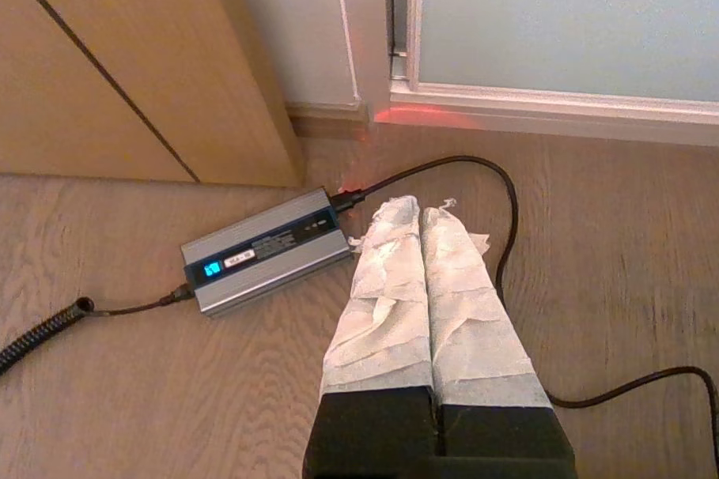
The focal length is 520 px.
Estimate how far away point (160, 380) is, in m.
0.722
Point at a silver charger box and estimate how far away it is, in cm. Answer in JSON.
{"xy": [265, 252], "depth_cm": 71.7}
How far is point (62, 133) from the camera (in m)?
0.674
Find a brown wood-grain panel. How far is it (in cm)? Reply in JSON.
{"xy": [55, 58], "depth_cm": 52.1}
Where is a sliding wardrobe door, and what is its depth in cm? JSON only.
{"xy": [633, 20], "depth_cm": 60.3}
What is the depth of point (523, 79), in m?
0.729
